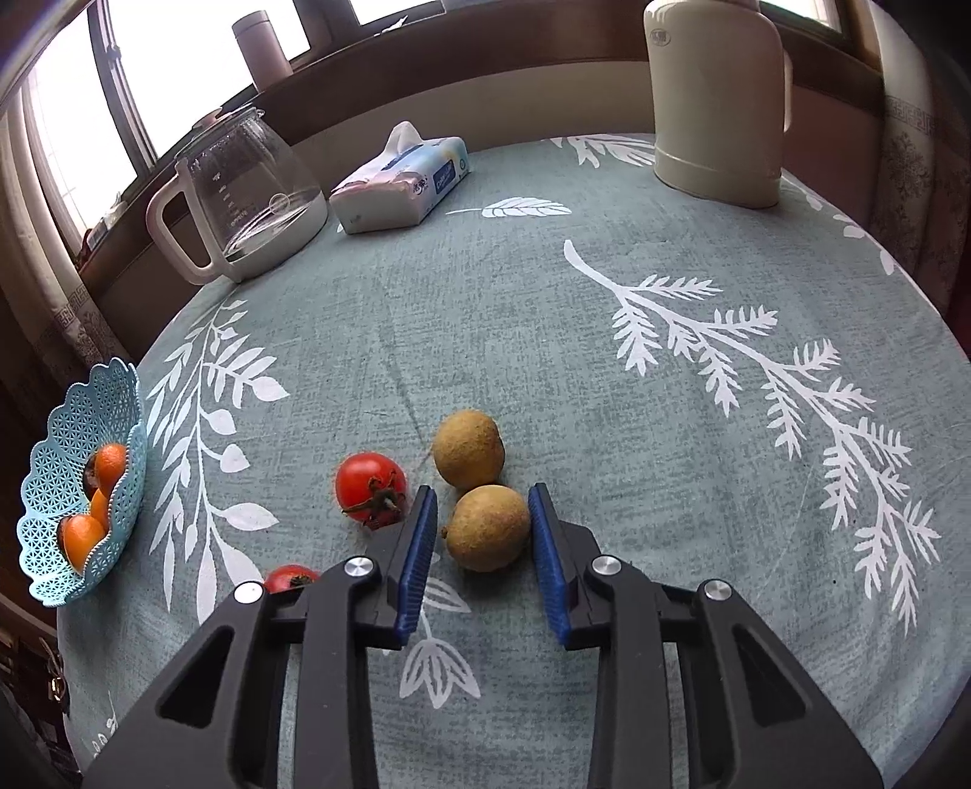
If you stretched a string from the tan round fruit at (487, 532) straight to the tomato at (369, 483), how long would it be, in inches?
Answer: 1.8 inches
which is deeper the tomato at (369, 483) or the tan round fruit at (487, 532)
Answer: the tomato
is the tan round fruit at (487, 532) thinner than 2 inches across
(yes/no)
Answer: yes
